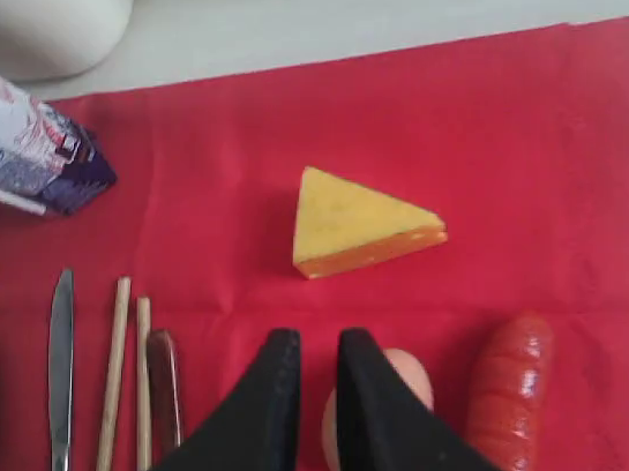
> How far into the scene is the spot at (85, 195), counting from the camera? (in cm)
approx. 34.5 cm
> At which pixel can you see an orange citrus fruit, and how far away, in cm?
I don't see any orange citrus fruit in this image.
